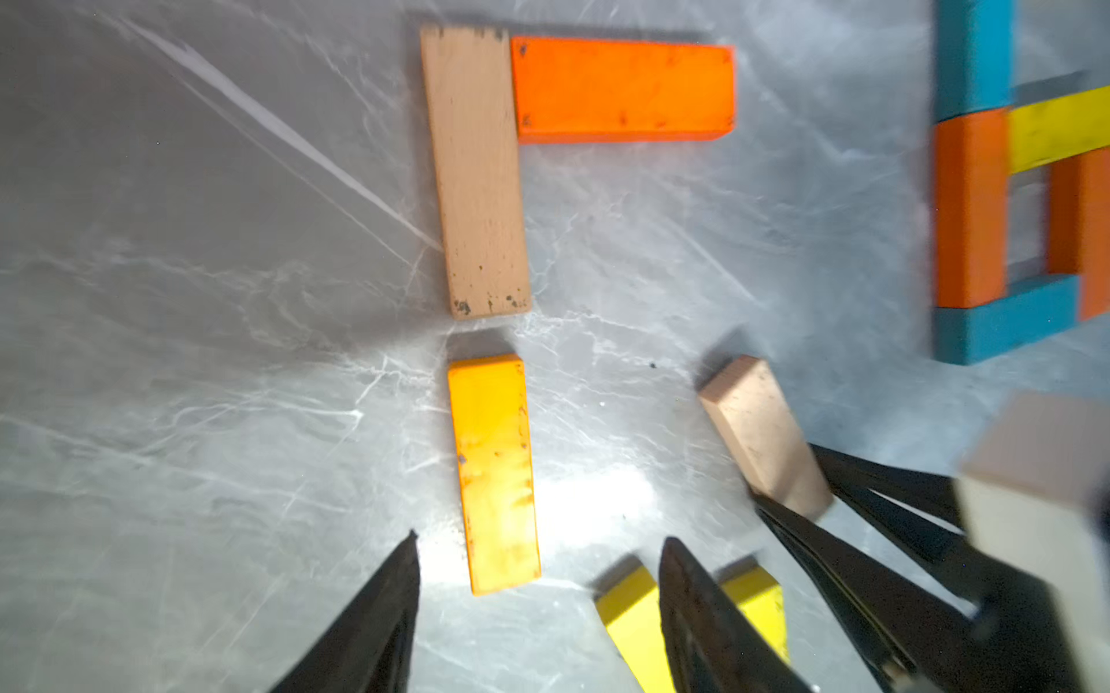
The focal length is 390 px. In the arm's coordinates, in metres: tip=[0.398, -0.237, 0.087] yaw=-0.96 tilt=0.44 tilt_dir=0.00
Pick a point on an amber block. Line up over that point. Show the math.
Amber block: at (492, 474)
Going straight down, the gripper lands at: (505, 465)
Error right in the picture: about -0.005 m
Error up in the picture: about -0.003 m
Picture right, in the arm's axes = (cos(yaw), sin(yaw)) = (cos(-0.96), sin(-0.96)) = (0.574, -0.819)
Picture up, in the arm's axes = (-sin(yaw), cos(yaw)) = (0.819, 0.574)
Move = error right * picture right + error up * picture up = -0.005 * (0.574, -0.819) + (-0.003) * (0.819, 0.574) = (-0.005, 0.002) m
Target = tip + move = (0.398, -0.237) + (-0.005, 0.002) = (0.393, -0.235) m
Length of the move = sqrt((-0.005)^2 + 0.002^2) = 0.005 m
Lined up to begin with (within 0.02 m)? 0.005 < 0.02, so yes
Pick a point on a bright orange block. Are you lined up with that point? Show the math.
Bright orange block: at (622, 90)
Going straight down, the gripper lands at: (505, 465)
Error right in the picture: about 0.045 m
Error up in the picture: about 0.130 m
Picture right, in the arm's axes = (cos(yaw), sin(yaw)) = (cos(-0.96), sin(-0.96)) = (0.574, -0.819)
Picture up, in the arm's axes = (-sin(yaw), cos(yaw)) = (0.819, 0.574)
Move = error right * picture right + error up * picture up = 0.045 * (0.574, -0.819) + 0.130 * (0.819, 0.574) = (0.132, 0.038) m
Target = tip + move = (0.398, -0.237) + (0.132, 0.038) = (0.530, -0.199) m
Length of the move = sqrt(0.132^2 + 0.038^2) = 0.137 m
Lined up (within 0.02 m)? 0.137 >= 0.02, so no
